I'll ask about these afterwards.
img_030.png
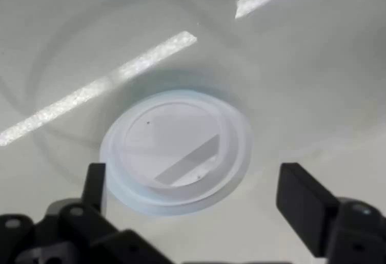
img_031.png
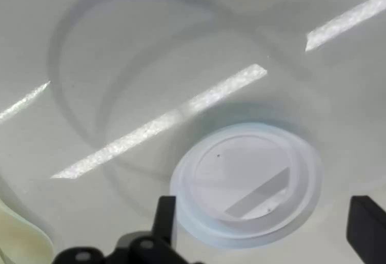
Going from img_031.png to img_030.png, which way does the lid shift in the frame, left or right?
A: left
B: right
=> A
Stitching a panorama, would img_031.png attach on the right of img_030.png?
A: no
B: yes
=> A
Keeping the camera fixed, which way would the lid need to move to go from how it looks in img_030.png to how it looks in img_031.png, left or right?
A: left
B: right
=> B
